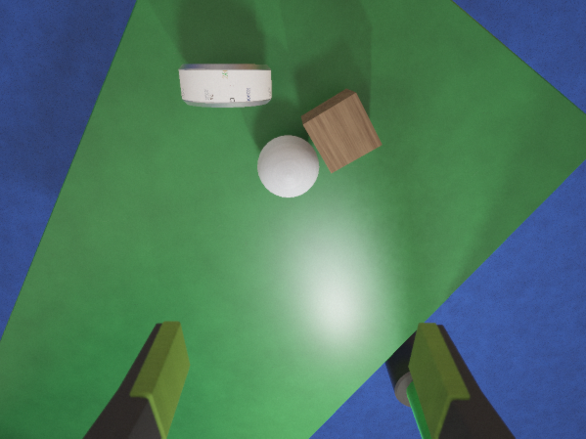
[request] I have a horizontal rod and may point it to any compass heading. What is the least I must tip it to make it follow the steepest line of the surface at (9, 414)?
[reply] 0°.
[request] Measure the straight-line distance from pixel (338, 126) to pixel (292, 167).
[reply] 6.0 centimetres.
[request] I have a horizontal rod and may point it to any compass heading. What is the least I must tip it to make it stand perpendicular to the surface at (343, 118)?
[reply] 90°.
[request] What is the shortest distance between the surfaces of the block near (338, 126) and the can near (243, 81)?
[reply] 3.8 centimetres.
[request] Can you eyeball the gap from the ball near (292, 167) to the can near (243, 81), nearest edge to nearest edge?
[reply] 3.7 centimetres.
